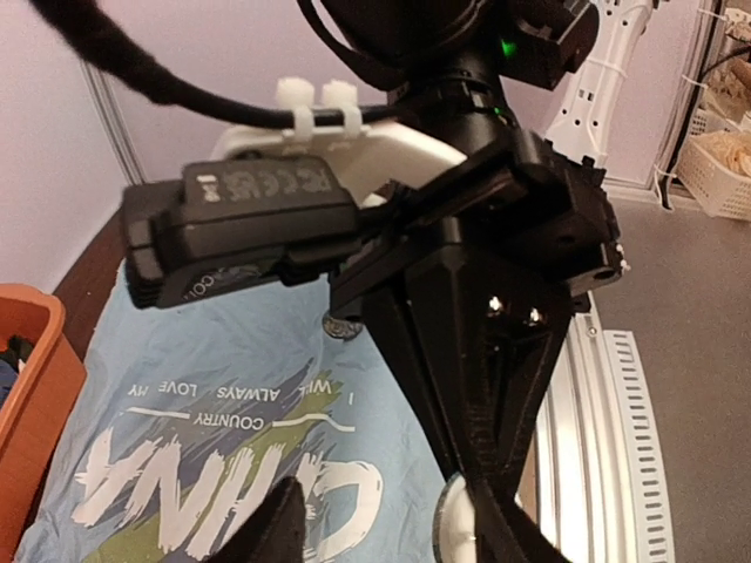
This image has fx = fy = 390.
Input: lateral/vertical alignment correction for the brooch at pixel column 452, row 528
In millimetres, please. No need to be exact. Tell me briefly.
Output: That's 19 millimetres right and 17 millimetres down.
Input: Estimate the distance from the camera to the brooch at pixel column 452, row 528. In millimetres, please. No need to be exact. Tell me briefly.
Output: Its depth is about 100 millimetres.
